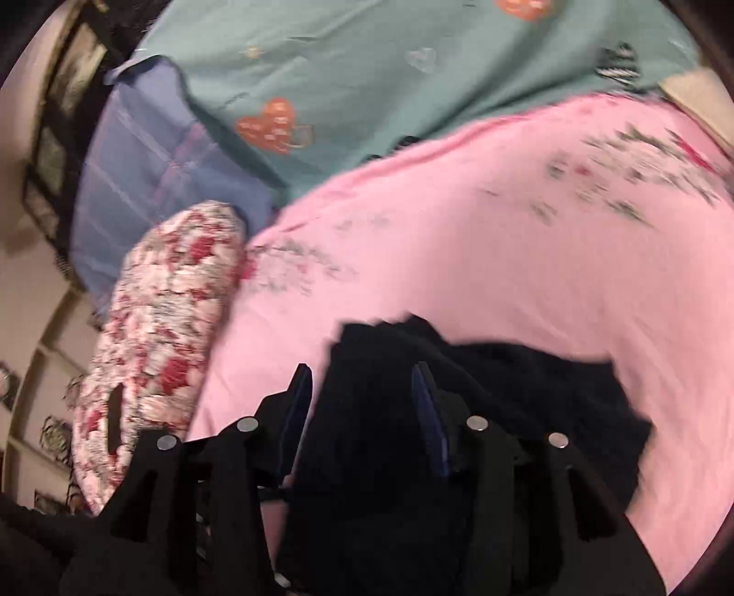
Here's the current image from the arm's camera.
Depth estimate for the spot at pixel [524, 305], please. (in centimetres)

~20.5 centimetres.

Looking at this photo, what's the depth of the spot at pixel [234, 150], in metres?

~0.518 metres.

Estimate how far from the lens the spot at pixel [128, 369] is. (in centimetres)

~37.7 centimetres.

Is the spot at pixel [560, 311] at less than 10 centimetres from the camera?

No.

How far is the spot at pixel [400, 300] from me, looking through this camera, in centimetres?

~28.6 centimetres.

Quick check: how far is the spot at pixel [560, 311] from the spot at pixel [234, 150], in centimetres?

~65.2 centimetres.

